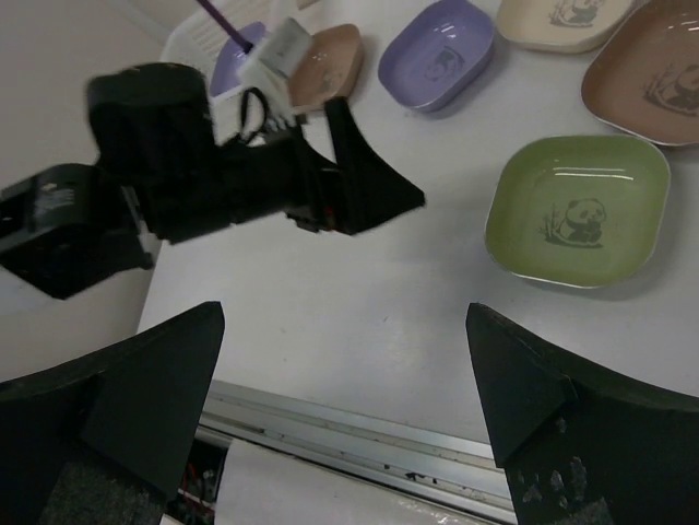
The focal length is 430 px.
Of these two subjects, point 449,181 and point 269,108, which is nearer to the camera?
point 269,108

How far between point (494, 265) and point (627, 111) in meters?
0.193

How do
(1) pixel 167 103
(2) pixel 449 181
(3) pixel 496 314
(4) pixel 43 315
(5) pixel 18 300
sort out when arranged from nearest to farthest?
(3) pixel 496 314
(1) pixel 167 103
(5) pixel 18 300
(2) pixel 449 181
(4) pixel 43 315

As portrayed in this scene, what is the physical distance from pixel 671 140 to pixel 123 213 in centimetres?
44.6

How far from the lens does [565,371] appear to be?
0.086 meters

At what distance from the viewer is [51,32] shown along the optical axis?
0.769 meters

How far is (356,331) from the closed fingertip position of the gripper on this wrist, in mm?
372

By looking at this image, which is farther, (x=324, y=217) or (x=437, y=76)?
(x=437, y=76)

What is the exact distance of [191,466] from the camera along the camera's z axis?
59.8 centimetres

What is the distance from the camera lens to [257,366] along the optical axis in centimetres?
59.5

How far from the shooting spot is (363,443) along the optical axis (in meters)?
0.471

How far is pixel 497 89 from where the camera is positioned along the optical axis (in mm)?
500

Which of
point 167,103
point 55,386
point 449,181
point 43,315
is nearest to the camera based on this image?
point 55,386

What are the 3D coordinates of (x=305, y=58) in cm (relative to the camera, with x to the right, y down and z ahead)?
(-9.2, -34.0, 72.4)

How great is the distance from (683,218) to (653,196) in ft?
0.094

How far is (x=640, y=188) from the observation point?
378mm

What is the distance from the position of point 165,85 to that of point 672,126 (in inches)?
16.38

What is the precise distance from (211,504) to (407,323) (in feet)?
1.190

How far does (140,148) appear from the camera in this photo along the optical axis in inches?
9.80

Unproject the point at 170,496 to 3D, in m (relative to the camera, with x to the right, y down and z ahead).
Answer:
(-0.049, 0.062, 0.111)

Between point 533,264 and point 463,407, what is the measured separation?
15.5cm

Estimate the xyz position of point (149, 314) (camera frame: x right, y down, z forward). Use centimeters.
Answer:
(-39.3, 10.3, 79.8)

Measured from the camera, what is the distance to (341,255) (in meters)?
0.563

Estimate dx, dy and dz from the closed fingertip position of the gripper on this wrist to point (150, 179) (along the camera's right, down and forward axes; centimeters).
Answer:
(-12.5, -6.9, 11.8)

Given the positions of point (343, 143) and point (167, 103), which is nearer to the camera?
point (167, 103)

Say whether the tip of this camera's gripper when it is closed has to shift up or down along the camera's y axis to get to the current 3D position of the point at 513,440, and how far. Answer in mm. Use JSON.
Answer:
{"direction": "down", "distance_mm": 25}

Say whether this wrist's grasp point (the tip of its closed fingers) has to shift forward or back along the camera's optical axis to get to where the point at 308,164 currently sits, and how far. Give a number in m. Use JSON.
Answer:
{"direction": "forward", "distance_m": 0.163}
